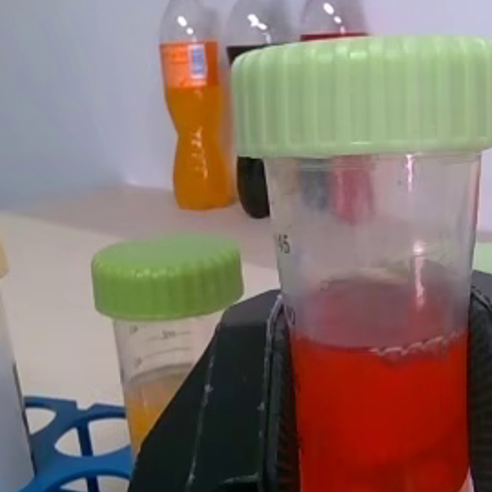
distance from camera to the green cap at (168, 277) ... 16.1 centimetres
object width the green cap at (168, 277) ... 3.4 centimetres
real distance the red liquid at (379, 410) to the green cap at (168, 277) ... 8.9 centimetres
